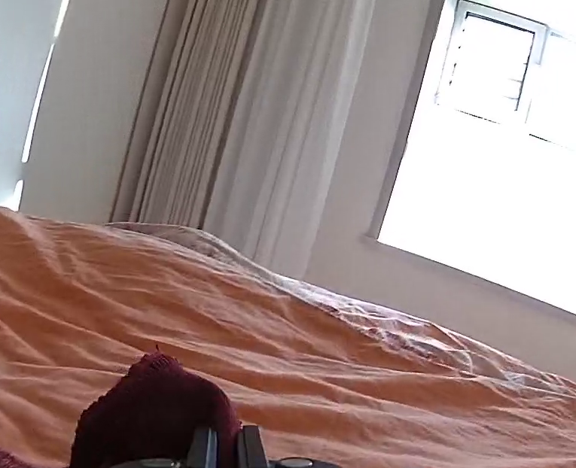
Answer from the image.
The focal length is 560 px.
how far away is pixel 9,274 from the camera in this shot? 0.57 meters
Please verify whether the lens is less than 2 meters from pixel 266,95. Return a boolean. false
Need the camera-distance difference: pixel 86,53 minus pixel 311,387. 1.87 meters
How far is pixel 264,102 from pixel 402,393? 2.35 meters
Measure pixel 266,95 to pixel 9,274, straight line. 2.33 meters
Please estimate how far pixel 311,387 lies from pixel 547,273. 2.83 meters
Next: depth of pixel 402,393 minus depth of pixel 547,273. -2.37 meters
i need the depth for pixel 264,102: 2.76 meters
